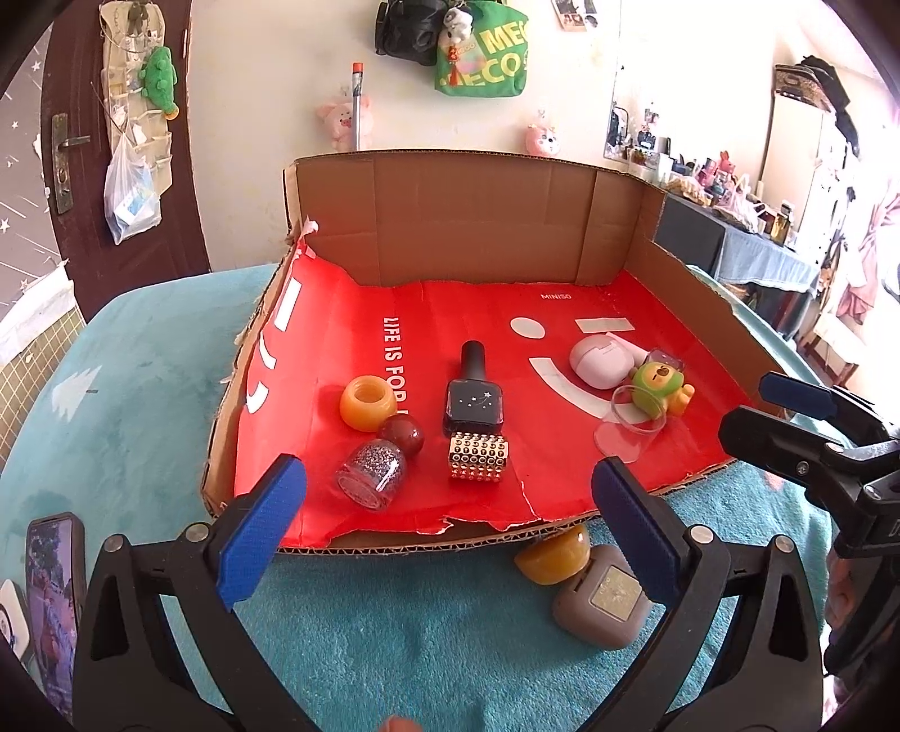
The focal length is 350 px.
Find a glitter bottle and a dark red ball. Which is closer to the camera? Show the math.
Glitter bottle: pixel (372, 473), depth ≈ 15.7 cm
Dark red ball: pixel (403, 435), depth ≈ 18.1 cm
Comparison: 15.7 < 18.1
Closer to the camera: glitter bottle
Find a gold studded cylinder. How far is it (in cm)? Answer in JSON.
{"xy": [478, 458], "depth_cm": 17.1}
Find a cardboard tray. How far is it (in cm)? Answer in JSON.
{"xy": [450, 224], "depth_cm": 30.8}
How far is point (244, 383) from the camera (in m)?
0.153
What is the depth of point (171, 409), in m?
0.203
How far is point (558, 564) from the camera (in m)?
0.126
